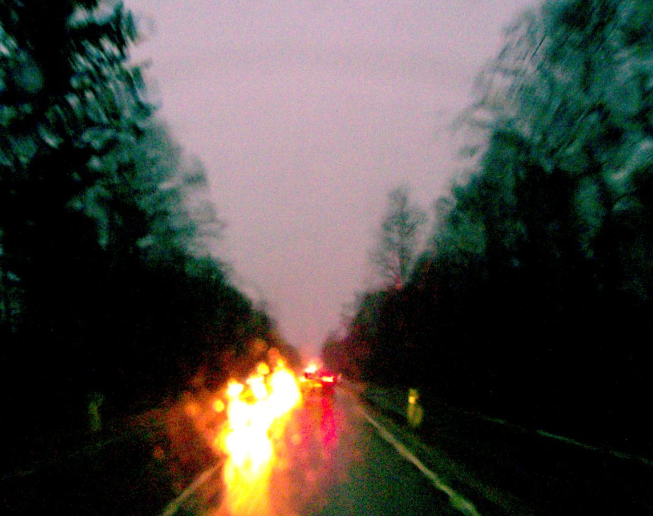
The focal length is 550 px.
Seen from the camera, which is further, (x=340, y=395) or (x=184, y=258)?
(x=184, y=258)

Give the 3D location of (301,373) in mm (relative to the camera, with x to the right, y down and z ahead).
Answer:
(-1136, 5142, 24696)

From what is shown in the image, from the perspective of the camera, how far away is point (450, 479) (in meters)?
7.14

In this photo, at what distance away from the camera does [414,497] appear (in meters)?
6.21

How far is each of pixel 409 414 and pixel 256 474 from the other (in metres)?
8.28

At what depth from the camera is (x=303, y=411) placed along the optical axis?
24272mm

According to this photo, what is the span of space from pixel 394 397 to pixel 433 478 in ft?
24.8

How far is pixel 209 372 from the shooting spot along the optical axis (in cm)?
6008

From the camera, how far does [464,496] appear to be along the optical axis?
20.6 feet

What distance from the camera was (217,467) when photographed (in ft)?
26.2

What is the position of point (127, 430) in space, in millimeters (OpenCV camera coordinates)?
(-5795, 4883, 15256)

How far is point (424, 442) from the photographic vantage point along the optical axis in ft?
36.6

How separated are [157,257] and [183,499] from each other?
2801 cm

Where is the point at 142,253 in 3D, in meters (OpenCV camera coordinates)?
(-11.05, -0.22, 33.46)

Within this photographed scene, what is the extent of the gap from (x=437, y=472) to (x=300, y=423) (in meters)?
17.3

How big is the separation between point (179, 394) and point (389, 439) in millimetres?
31399

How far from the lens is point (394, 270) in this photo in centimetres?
5553

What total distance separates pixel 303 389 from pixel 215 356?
125ft

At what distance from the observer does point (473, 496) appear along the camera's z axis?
20.8 feet
